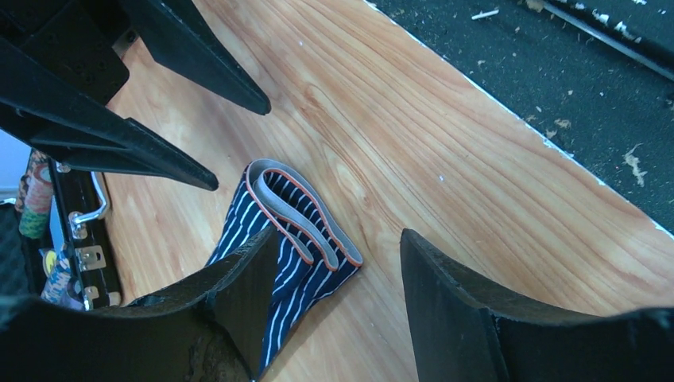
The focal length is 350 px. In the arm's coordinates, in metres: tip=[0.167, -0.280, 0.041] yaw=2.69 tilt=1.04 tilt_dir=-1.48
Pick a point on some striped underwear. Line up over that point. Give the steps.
Striped underwear: at (276, 199)
Where the gripper would land: (380, 227)
Gap right in the image ~ -0.043 m
Gap up in the image ~ 0.013 m
Image right, in the arm's axes = (cos(yaw), sin(yaw)) = (cos(2.69), sin(2.69)) = (-0.900, 0.436)
Image up, in the arm's axes = (-sin(yaw), cos(yaw)) = (-0.436, -0.900)
Move = gap right * image right + gap up * image up = -0.043 * (-0.900, 0.436) + 0.013 * (-0.436, -0.900) = (0.033, -0.030) m
Goal = tip + move = (0.167, -0.280) + (0.033, -0.030) = (0.200, -0.310) m
Length of the move = sqrt(0.033**2 + (-0.030)**2) = 0.045 m
Lined up before the move (within 0.02 m)? 0.045 >= 0.02, so no
